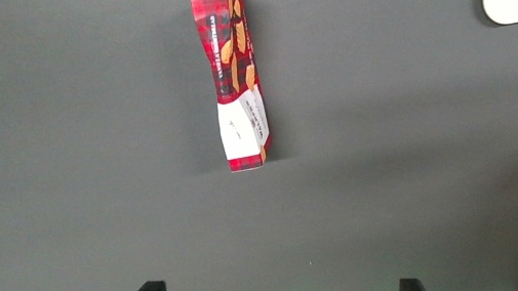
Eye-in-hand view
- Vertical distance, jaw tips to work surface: 43.0 centimeters.
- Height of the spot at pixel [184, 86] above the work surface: 0.0 centimeters.
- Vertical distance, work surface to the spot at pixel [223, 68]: 10.3 centimeters.
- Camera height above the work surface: 56.5 centimeters.
